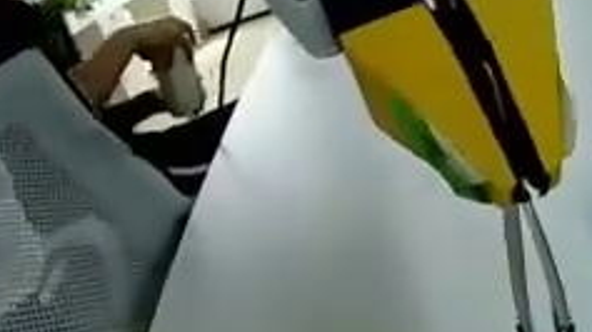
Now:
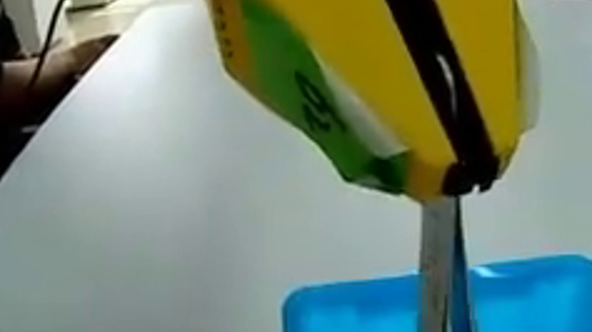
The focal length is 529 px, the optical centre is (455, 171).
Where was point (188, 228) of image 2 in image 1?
hidden
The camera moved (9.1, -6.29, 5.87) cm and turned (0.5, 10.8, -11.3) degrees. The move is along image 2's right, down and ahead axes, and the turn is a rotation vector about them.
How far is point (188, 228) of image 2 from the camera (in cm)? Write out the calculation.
In image 1: hidden, so can't triangulate
Depth ≈ 27.9 cm
